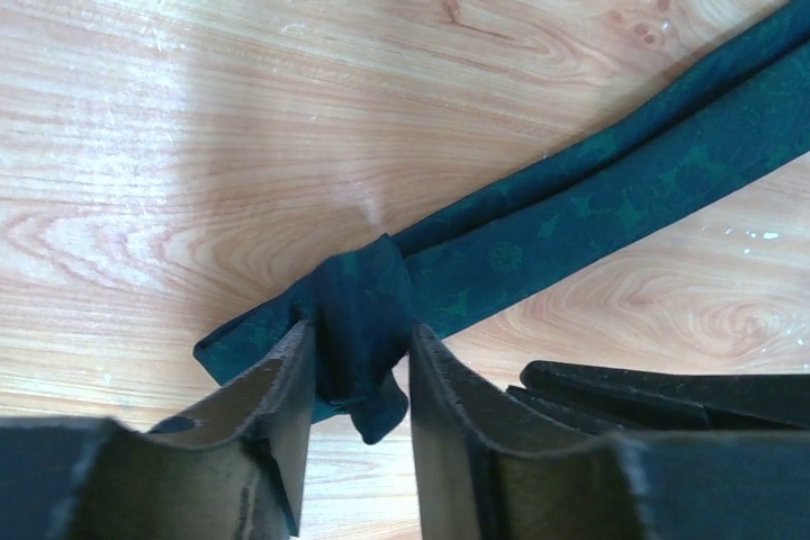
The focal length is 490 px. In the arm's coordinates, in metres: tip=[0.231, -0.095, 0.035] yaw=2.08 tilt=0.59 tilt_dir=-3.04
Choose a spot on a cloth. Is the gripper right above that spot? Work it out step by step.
Cloth: at (741, 115)
Where the gripper would land: (362, 330)
Gap right in the picture ≈ 0.145 m
Gap up in the picture ≈ 0.063 m
Picture right, in the arm's axes = (cos(yaw), sin(yaw)) = (cos(2.08), sin(2.08)) = (-0.487, 0.873)
Picture up, in the arm's axes = (-sin(yaw), cos(yaw)) = (-0.873, -0.487)
Move = gap right · picture right + gap up · picture up = 0.145 · (-0.487, 0.873) + 0.063 · (-0.873, -0.487) = (-0.126, 0.096) m
Goal = tip + move = (0.231, -0.095) + (-0.126, 0.096) = (0.105, 0.001) m
Length of the move = √((-0.126)² + 0.096²) = 0.158 m
Lined up (within 0.02 m)? 0.158 ≥ 0.02, so no
